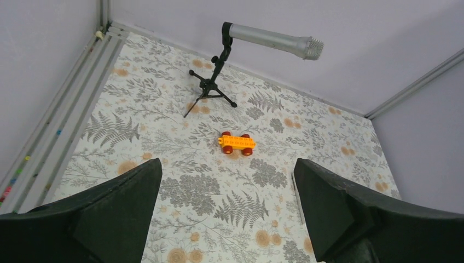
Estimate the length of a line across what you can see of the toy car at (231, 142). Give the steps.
Real size ≈ 11.0 cm
Endpoints: (218, 141), (254, 146)
Size in the image = √((254 - 218)² + (146 - 141)²) = 36 px
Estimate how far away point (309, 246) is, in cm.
63.0
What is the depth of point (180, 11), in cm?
74.7
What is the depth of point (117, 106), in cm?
61.0
